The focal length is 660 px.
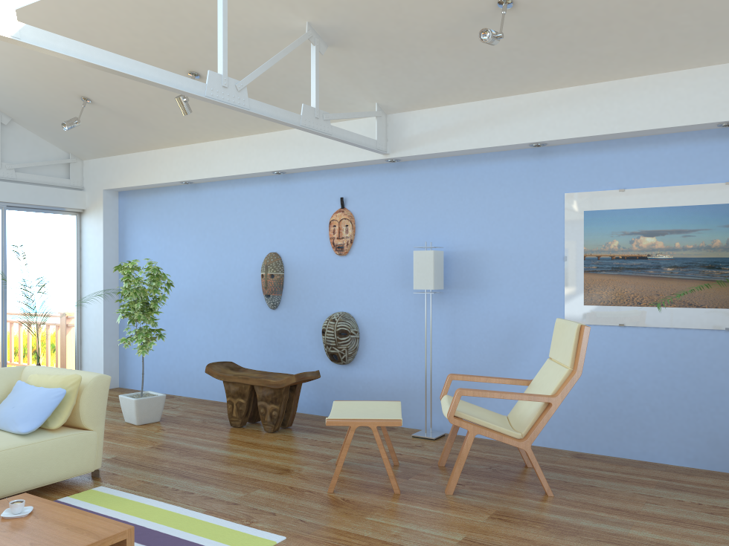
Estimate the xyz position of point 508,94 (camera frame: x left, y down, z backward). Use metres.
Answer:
(-1.03, -1.28, -4.75)

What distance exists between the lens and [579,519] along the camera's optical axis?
11.1 ft

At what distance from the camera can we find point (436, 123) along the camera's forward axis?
5.07 m

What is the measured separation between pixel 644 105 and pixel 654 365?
1.72m

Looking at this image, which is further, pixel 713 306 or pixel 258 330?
pixel 258 330

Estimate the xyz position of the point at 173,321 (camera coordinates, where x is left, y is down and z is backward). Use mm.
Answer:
(2004, 508, -6921)

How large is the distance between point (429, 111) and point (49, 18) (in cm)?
294

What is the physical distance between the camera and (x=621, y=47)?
4.07 meters

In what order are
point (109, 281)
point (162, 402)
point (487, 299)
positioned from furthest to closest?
point (109, 281) > point (162, 402) > point (487, 299)

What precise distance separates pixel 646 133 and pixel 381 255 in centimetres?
223

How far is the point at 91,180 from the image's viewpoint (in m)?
7.33

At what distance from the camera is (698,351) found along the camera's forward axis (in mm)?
4284

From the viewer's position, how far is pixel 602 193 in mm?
4597

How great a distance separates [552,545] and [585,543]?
0.53ft

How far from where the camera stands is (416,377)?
539 cm

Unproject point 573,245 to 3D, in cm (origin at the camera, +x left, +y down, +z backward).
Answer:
(-149, -20, -470)

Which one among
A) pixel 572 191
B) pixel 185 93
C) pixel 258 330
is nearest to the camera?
pixel 185 93

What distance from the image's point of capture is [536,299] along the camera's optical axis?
15.9ft

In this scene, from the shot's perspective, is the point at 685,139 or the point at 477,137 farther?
the point at 477,137

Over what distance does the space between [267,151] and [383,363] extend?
2.17m

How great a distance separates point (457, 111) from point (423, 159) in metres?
0.52

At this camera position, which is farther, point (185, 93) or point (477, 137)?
point (477, 137)

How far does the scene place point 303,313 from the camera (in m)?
6.00
